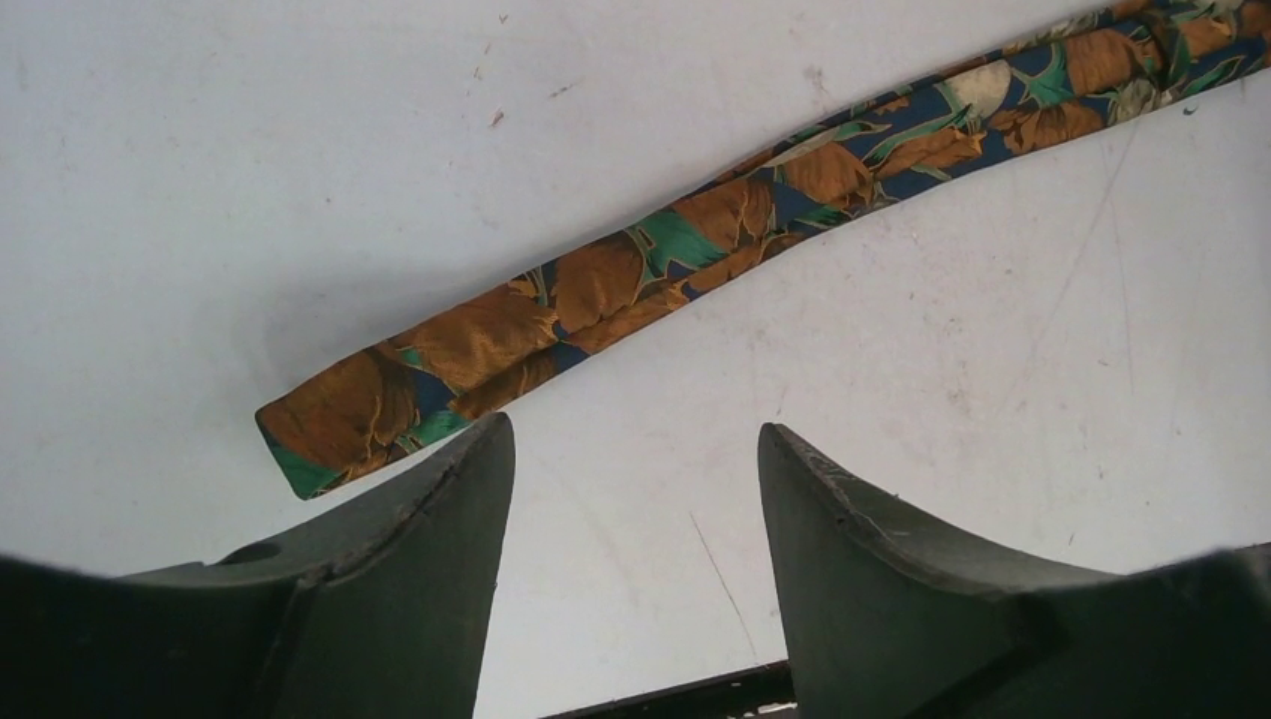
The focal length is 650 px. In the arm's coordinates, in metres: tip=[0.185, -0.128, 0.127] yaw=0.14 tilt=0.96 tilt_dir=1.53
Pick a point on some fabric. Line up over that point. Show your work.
Fabric: pixel (1145, 53)
Where the gripper would land: (561, 420)
Gap right in the image ≈ 0.307 m
Gap up in the image ≈ 0.190 m
Image right, in the arm's axes = (cos(yaw), sin(yaw)) = (cos(0.14), sin(0.14)) = (0.990, 0.140)
Image up, in the arm's axes = (-sin(yaw), cos(yaw)) = (-0.140, 0.990)
Move = gap right × image right + gap up × image up = 0.307 × (0.990, 0.140) + 0.190 × (-0.140, 0.990) = (0.277, 0.231) m
New position = tip + move = (0.185, -0.128) + (0.277, 0.231) = (0.462, 0.103) m
Distance to move = √(0.277² + 0.231²) = 0.361 m
Lined up to begin with (within 0.02 m)? 0.361 ≥ 0.02, so no
